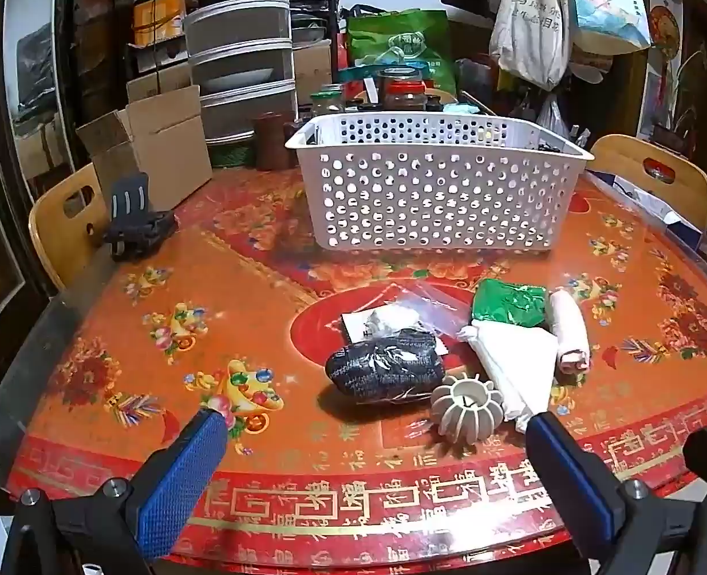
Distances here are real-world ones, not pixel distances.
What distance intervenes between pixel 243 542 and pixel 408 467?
0.108 metres

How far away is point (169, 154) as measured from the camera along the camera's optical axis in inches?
20.05

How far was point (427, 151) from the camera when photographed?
0.283 meters

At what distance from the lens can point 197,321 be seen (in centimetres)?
30.5

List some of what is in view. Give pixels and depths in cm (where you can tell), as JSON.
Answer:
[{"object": "white folded cloth", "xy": [517, 363], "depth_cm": 20.8}, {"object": "black clip stand", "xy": [137, 223], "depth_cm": 40.0}, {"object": "white perforated basket", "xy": [432, 200], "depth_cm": 31.5}, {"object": "red patterned table", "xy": [156, 315], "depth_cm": 31.6}, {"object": "clear bag", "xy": [391, 321]}, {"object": "green packet", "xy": [509, 301], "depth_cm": 27.5}]

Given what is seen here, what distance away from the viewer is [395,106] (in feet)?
2.341

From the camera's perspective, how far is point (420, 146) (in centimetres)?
28.0

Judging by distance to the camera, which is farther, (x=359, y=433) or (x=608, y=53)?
(x=608, y=53)

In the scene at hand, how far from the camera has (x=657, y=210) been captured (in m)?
0.601

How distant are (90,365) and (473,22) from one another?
5.730ft

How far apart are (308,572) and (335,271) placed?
27.2 cm

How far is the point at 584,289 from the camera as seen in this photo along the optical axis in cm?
30.5

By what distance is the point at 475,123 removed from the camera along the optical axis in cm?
44.4

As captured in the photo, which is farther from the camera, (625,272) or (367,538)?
(625,272)

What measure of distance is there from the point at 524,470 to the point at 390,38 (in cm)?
131.6

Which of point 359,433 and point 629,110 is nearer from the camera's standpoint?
point 359,433

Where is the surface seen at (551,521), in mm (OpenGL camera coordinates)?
(111, -132, -144)

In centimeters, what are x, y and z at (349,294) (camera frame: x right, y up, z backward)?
(-0.4, -0.7, -32.2)
